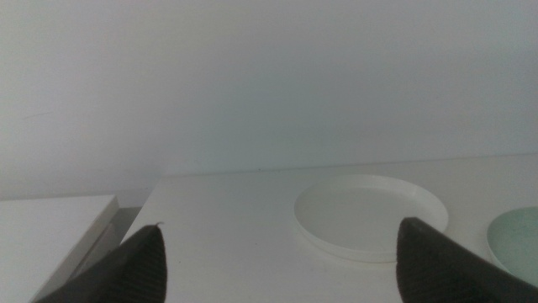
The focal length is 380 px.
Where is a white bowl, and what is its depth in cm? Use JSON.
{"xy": [354, 207], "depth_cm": 51.0}
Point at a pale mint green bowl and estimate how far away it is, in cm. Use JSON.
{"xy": [513, 230], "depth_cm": 43.3}
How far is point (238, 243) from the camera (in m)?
0.457
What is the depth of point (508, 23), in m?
0.567
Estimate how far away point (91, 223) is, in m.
0.518
